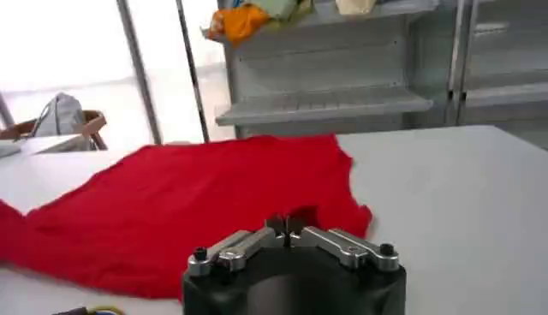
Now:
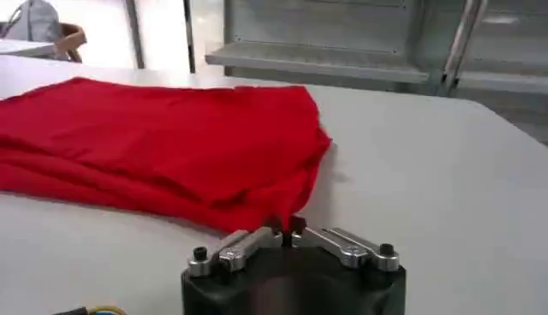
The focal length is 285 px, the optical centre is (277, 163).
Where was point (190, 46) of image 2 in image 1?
[201, 113]
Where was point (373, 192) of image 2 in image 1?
[410, 247]
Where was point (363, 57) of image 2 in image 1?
[365, 94]
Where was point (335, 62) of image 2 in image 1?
[339, 104]
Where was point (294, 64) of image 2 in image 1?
[301, 113]
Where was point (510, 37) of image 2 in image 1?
[506, 50]
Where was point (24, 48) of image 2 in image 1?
[55, 143]
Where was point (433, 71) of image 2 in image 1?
[437, 96]
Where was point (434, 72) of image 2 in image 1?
[438, 96]
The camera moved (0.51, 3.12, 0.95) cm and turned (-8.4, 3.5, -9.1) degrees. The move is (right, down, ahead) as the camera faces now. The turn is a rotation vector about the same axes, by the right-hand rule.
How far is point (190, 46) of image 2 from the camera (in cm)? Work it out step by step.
Same point in image 1: (201, 113)
Lens distortion: small
With the camera's turn undone = (201, 113) rotated by (8.4, -3.5, 9.1) degrees = (191, 54)
Disparity in y = 54 - 46 = 8 px, too small to triangulate
Estimated depth ~ 107.7 cm
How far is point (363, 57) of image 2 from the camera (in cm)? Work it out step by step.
Same point in image 1: (365, 94)
Lens distortion: small
With the camera's turn undone = (365, 94) rotated by (8.4, -3.5, 9.1) degrees = (363, 64)
Disparity in y = 64 - 57 = 7 px, too small to triangulate
Estimated depth ~ 129.3 cm
